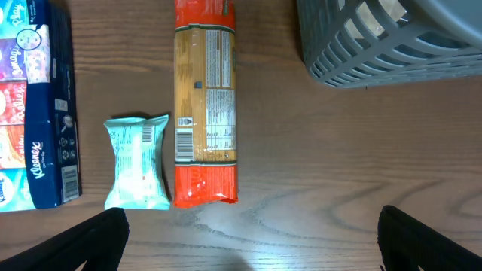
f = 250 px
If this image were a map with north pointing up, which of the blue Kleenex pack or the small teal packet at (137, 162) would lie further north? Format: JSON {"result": "the blue Kleenex pack"}
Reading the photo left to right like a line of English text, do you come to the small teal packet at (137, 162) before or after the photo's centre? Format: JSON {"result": "before"}
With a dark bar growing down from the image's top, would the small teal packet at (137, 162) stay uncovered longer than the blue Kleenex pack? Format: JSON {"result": "yes"}
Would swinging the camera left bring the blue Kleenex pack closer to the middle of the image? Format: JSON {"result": "yes"}
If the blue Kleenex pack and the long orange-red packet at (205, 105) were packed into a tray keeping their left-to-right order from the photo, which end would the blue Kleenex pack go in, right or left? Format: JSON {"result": "left"}
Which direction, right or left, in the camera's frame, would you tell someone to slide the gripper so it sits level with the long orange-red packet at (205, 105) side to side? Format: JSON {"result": "left"}
